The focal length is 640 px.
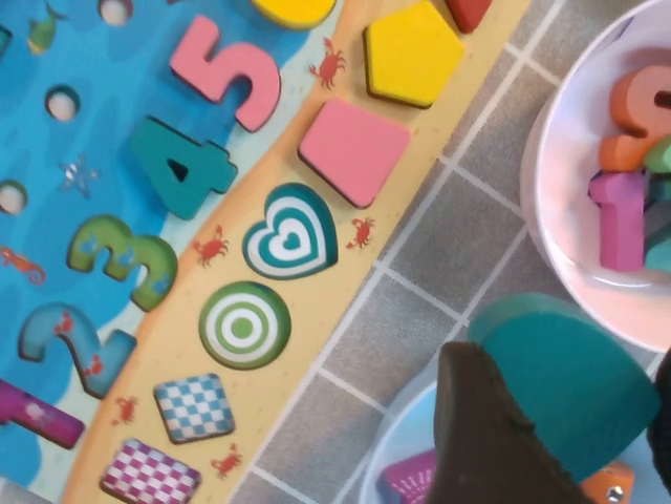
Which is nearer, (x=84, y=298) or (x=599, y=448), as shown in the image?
(x=599, y=448)

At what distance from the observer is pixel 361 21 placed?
0.23 m

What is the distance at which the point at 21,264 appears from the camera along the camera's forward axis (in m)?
0.24

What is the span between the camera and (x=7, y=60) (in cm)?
22.8

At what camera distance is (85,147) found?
0.23 metres

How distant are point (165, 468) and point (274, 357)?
0.197 feet

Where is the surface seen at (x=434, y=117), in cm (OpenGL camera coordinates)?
(3.6, 5.3, -23.8)

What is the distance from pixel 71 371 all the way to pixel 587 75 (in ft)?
0.73

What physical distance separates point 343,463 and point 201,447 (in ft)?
0.18

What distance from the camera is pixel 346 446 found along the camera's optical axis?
10.11 inches

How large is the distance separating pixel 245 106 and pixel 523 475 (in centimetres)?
18.1

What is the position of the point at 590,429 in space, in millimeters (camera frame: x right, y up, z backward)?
(47, -31, -118)

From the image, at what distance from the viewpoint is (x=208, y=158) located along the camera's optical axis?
0.747ft

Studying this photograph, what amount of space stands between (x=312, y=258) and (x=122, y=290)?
0.07 m

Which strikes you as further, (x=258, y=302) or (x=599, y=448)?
(x=258, y=302)

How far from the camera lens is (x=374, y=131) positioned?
0.752 feet

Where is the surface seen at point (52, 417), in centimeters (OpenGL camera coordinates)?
(-10.7, -6.0, -24.3)

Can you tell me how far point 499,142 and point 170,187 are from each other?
125 mm

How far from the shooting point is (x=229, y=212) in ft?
0.78

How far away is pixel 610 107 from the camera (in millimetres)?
243
